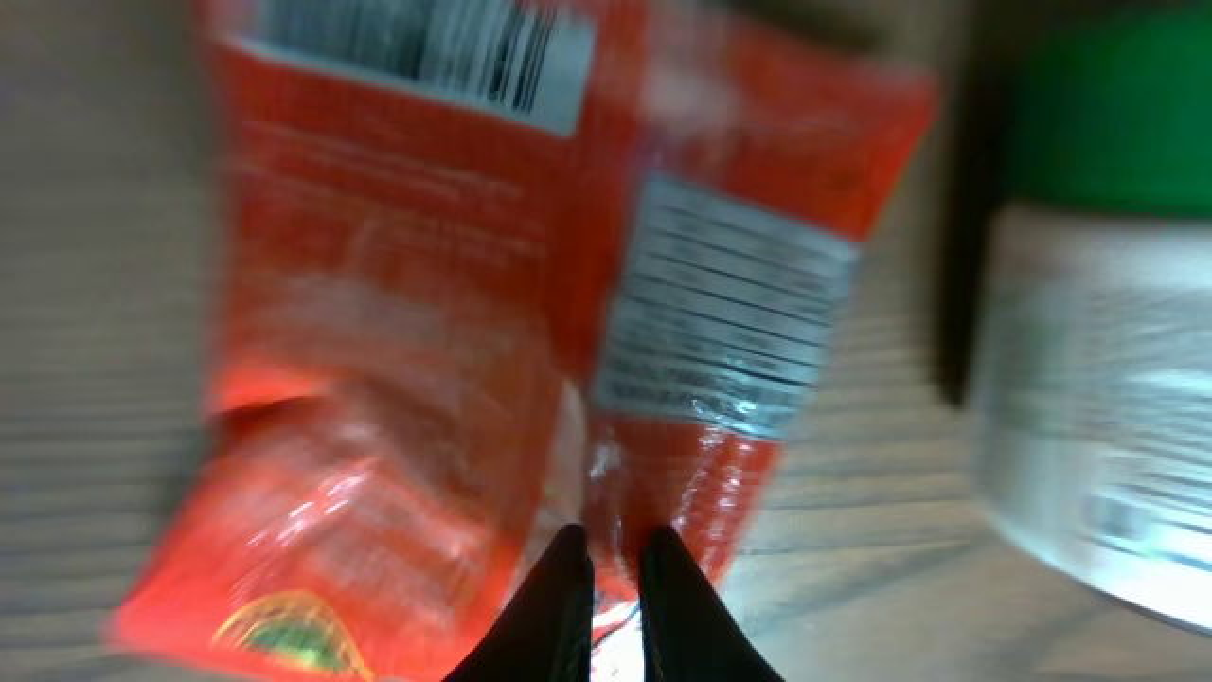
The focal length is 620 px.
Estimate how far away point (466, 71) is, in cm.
9.8
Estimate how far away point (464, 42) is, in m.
0.10
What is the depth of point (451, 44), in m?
0.10
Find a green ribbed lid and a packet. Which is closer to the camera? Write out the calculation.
Green ribbed lid: pixel (1112, 124), depth ≈ 8.5 cm
Packet: pixel (557, 188), depth ≈ 10.7 cm
Comparison: 8.5 < 10.7
Answer: green ribbed lid
